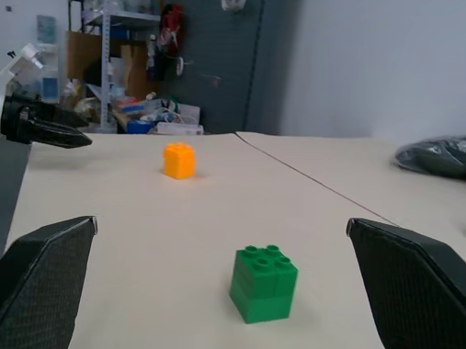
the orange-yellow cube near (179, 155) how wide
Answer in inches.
The orange-yellow cube near (179, 155) has a width of 1.6 in.

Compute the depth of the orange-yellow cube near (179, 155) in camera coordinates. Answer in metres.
The orange-yellow cube near (179, 155) appears at a camera distance of 0.474 m.

